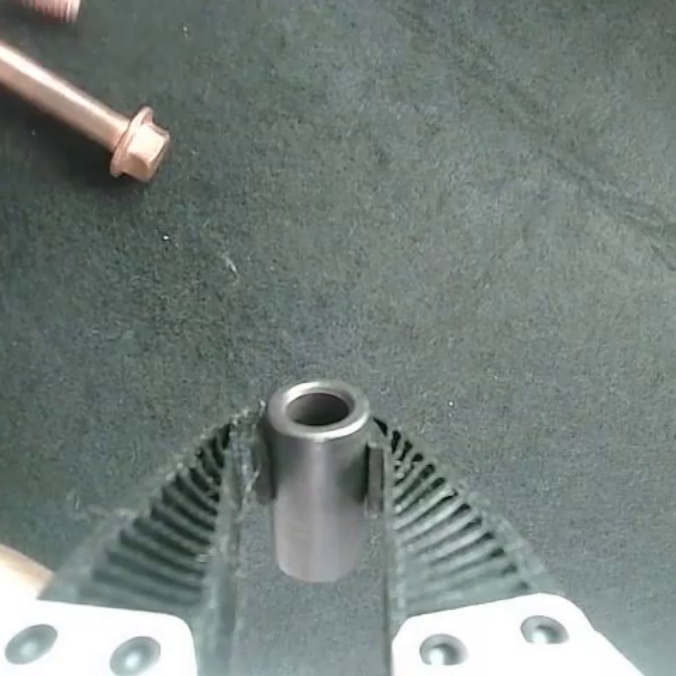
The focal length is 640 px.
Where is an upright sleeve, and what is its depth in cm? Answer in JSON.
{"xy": [318, 509], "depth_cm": 12.1}
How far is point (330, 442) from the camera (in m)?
0.113
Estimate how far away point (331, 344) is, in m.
0.211
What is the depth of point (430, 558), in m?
0.091
